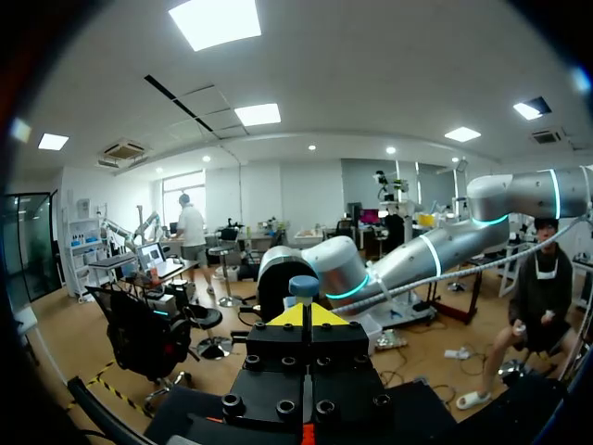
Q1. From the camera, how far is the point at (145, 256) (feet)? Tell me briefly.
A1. Roughly 4.6ft.

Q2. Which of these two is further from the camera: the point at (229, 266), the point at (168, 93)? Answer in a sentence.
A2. The point at (229, 266), it's more distant.

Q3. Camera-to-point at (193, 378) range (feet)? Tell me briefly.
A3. Depth: 3.3ft.

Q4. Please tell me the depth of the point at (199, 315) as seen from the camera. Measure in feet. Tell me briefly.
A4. Estimated at 4.0ft.

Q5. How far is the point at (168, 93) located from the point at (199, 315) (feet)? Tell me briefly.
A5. Roughly 7.3ft.

